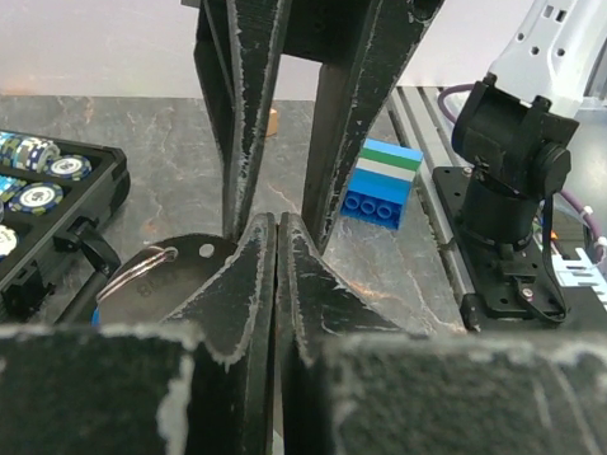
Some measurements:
the poker chip at (36, 201) camera depth ... 45 cm
sideways move to the poker chip at (36, 201) ... 20 cm left
